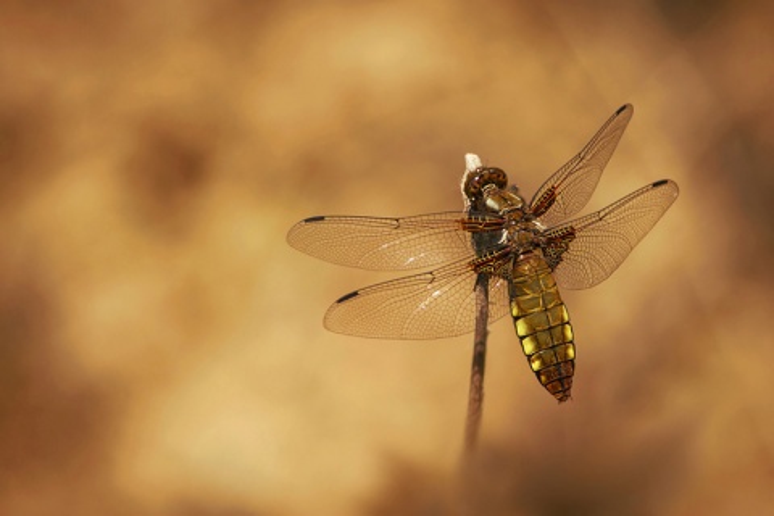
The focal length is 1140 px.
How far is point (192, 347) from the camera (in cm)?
18.8
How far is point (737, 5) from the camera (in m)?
0.208
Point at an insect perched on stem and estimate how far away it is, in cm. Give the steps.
Location: (494, 253)
Opposite edges: (329, 308), (674, 199)
Size in pixels = sqrt((674 - 329)**2 + (308 - 199)**2) = 362 px
Physical size ~ 6.2 cm
Distance = focal length * physical size / size in pixels = 1140 * 6.2 / 362 = 19.5 cm
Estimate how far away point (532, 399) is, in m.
0.187
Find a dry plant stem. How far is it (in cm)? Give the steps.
Location: (478, 365)
Opposite edges: (470, 455), (484, 274)
Size in pixels = sqrt((484 - 470)**2 + (455 - 274)**2) = 182 px
Physical size ~ 2.9 cm
Distance = focal length * physical size / size in pixels = 1140 * 2.9 / 182 = 18.2 cm
